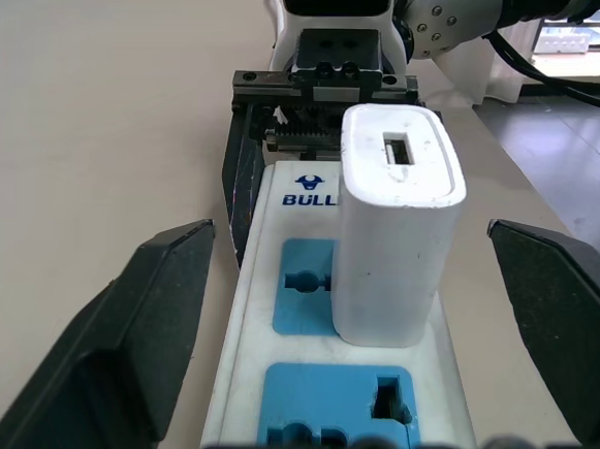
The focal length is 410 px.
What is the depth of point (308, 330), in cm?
10.8
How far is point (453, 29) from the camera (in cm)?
24.2
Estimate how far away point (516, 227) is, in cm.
9.4
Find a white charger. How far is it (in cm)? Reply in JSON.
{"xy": [402, 185], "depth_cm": 8.1}
